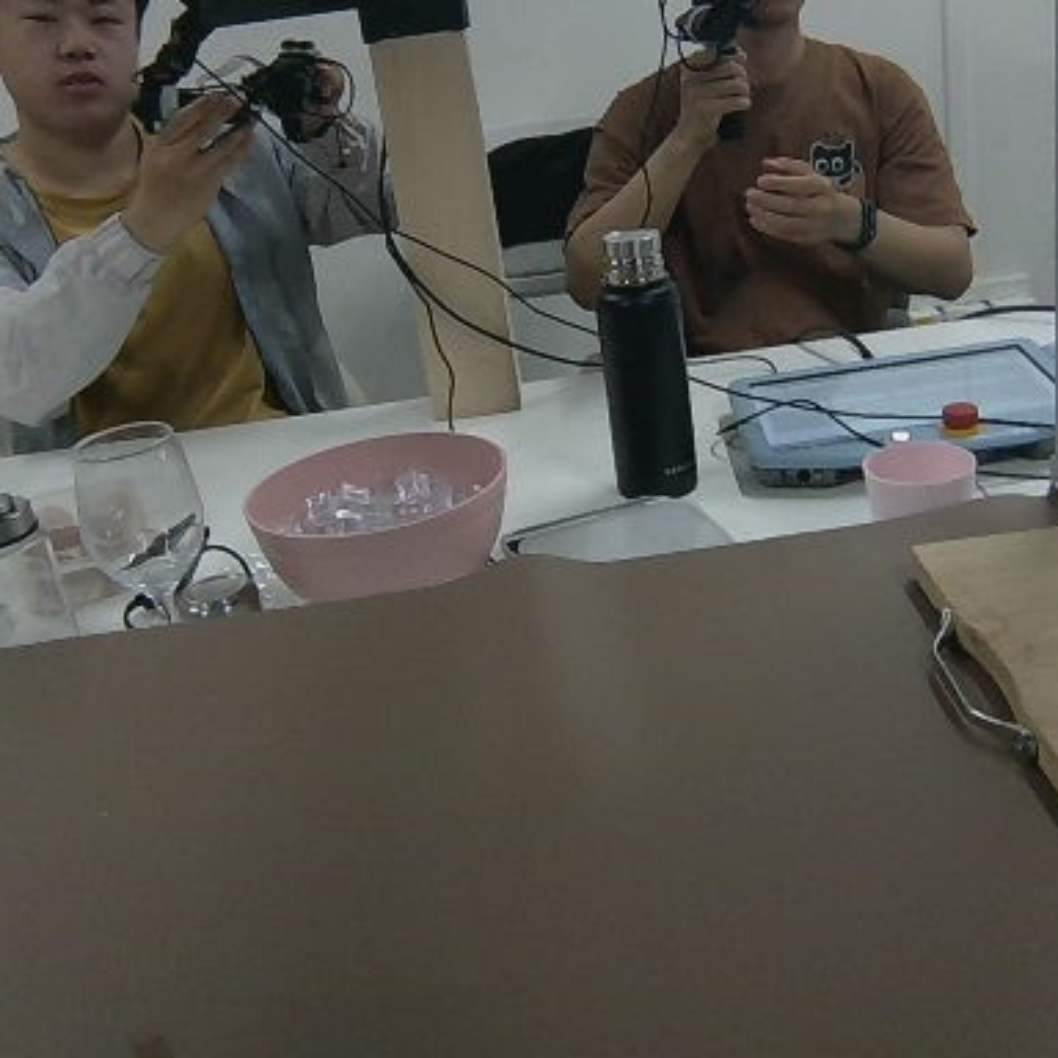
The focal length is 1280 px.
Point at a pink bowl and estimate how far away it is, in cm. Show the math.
Pixel: (433, 549)
Edges: (255, 533), (503, 496)
Size in the image = √((503 - 255)² + (533 - 496)²) = 251 px
True size ≈ 17.3 cm
Distance = focal length · true size / size in the image = 1280 · 17.3 / 251 = 88.2 cm
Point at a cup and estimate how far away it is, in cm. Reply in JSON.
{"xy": [910, 478], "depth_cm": 90.9}
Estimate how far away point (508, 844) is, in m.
0.528
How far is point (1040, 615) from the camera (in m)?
0.605
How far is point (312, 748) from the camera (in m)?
0.615
